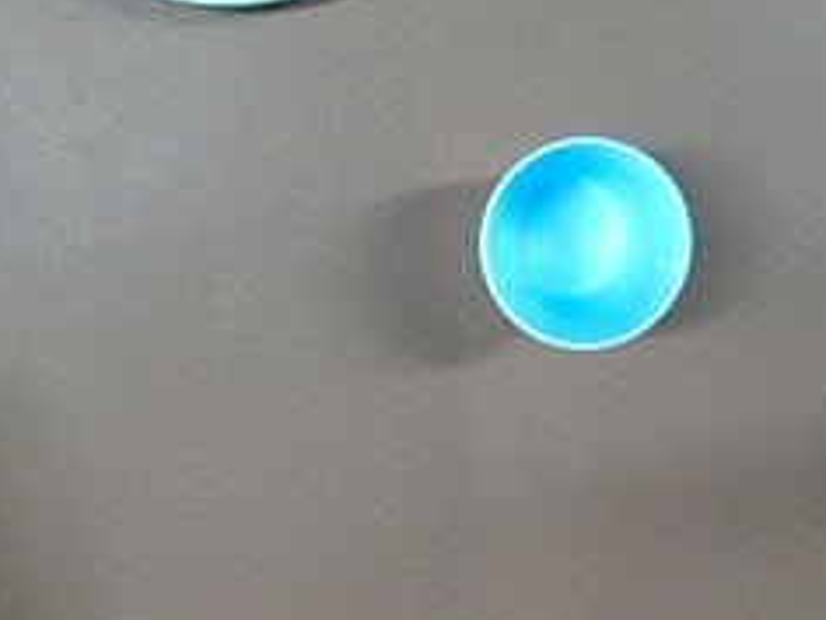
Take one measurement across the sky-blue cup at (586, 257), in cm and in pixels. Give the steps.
Actual span ≈ 8.2 cm
Opposite edges: (586, 138), (586, 348)
Span in the image = 348 - 138 = 210 px
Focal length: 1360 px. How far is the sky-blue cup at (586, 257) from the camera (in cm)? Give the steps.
Distance = focal length * actual span / span in the image = 1360 * 8.2 / 210 = 53.1 cm
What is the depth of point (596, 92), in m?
0.570
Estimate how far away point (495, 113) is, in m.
0.573
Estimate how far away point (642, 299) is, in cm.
53.4
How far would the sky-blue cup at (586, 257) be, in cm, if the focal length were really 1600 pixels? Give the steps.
Distance = focal length * actual span / span in the image = 1600 * 8.2 / 210 = 62.5 cm
